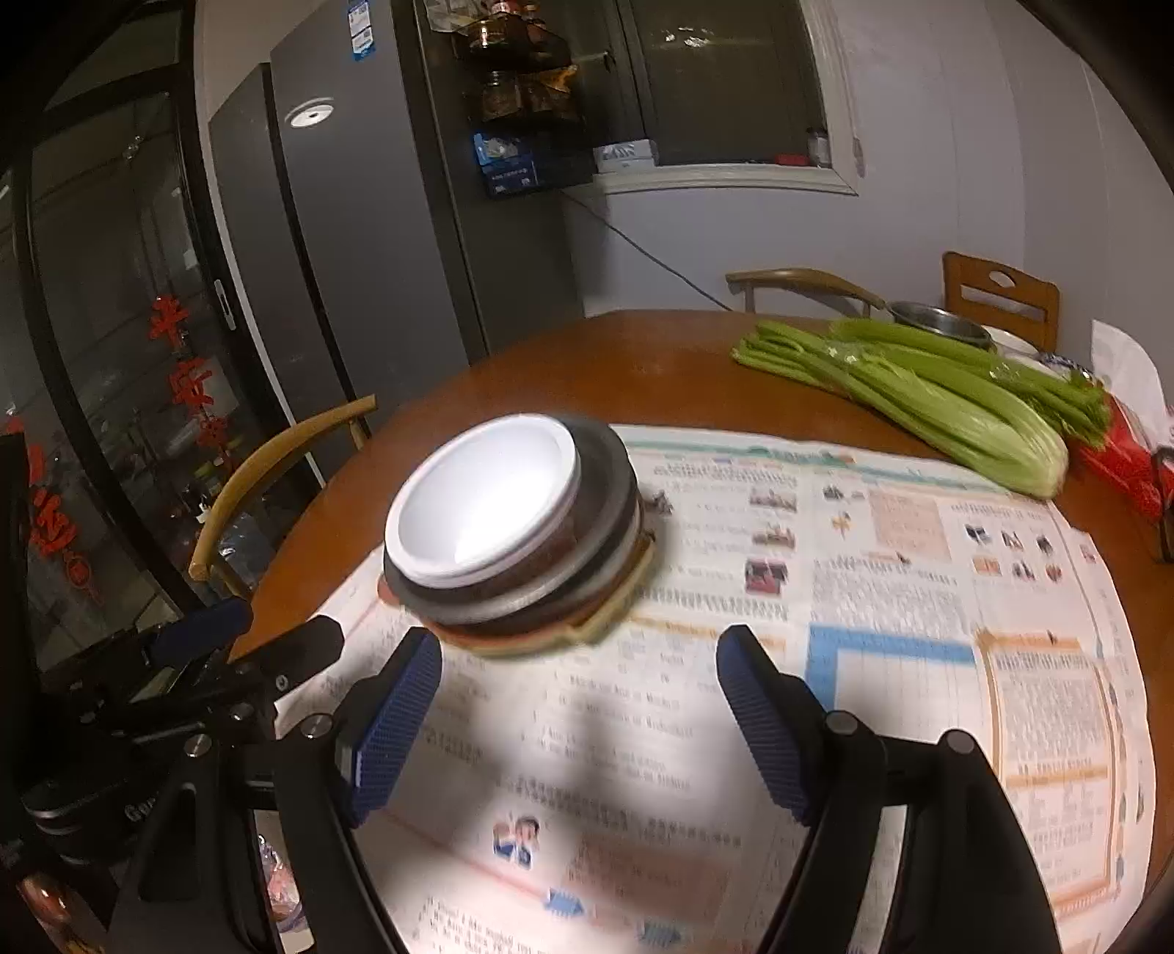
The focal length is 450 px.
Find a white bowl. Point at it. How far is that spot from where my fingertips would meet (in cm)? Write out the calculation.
Where the fingertips would meet: at (585, 636), depth ≈ 12.9 cm
White bowl: at (499, 488), depth ≈ 24.6 cm
Ahead = object depth - fingertip depth = 24.6 - 12.9 = 11.7 cm
Right of the fingertips ≈ -4.7 cm
Down from the fingertips ≈ -5.0 cm
Straight-line distance = sqrt(ahead^2 + right^2 + down^2) = sqrt(11.7^2 + (-4.7)^2 + (-5.0)^2) = 13.6 cm
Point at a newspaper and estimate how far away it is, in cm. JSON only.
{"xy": [580, 800], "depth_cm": 16.6}
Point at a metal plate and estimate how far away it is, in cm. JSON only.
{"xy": [605, 501], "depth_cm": 20.6}
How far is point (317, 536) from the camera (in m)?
0.352
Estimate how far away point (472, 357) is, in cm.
95.3
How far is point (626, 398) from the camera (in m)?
0.460
